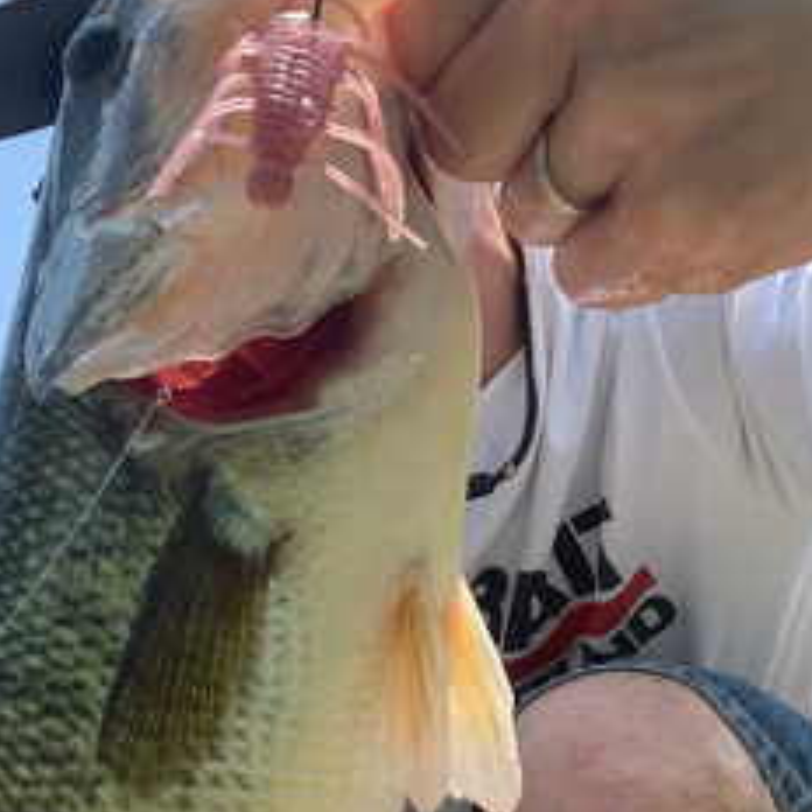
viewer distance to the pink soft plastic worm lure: 0.328 meters
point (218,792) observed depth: 0.372 meters
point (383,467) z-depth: 0.378 meters
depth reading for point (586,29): 0.339 meters
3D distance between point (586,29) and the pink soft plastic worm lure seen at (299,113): 0.062 meters
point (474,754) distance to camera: 0.382 meters
